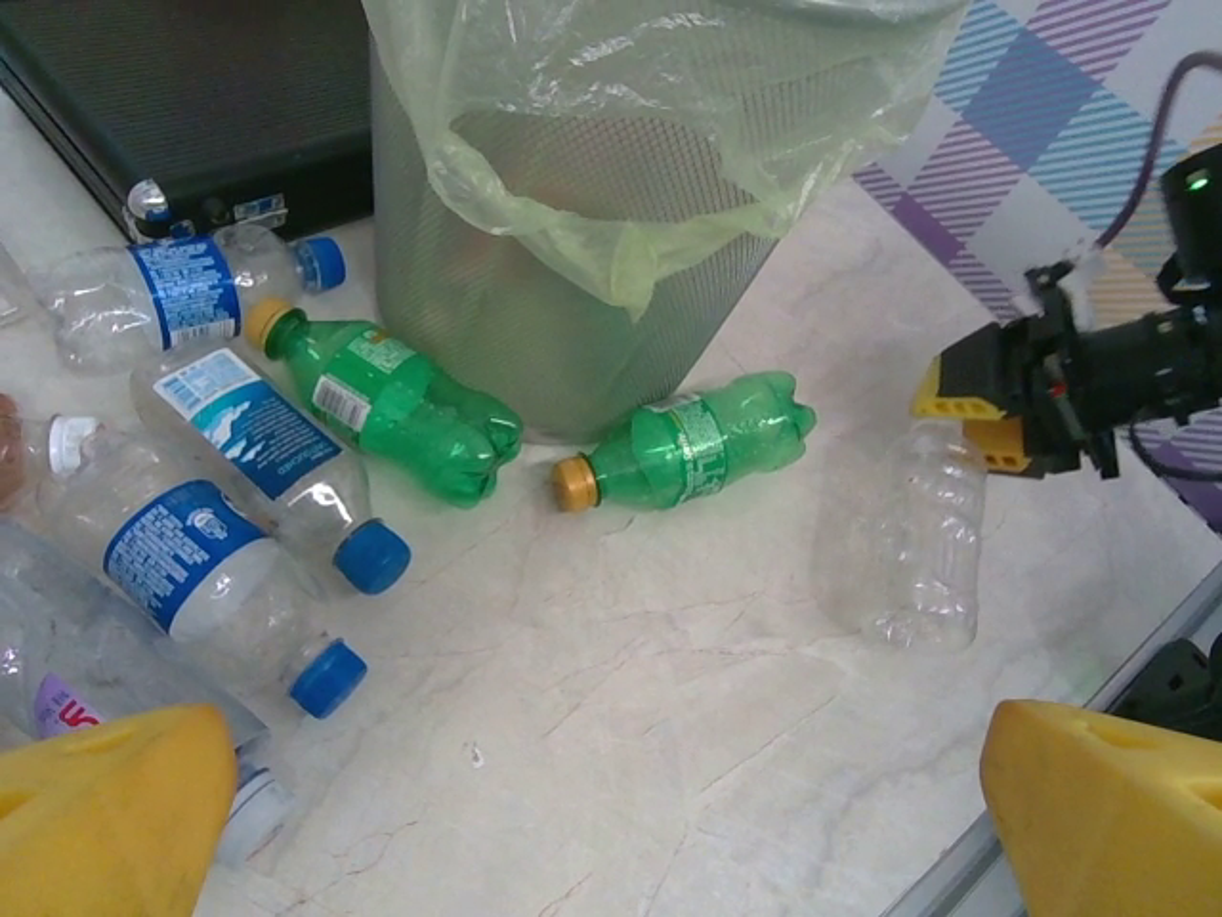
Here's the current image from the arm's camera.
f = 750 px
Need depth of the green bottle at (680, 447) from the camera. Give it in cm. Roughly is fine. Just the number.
41
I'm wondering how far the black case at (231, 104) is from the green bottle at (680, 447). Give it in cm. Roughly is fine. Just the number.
34
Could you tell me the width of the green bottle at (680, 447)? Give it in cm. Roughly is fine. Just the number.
6
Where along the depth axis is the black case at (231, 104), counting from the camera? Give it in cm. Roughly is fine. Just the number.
45
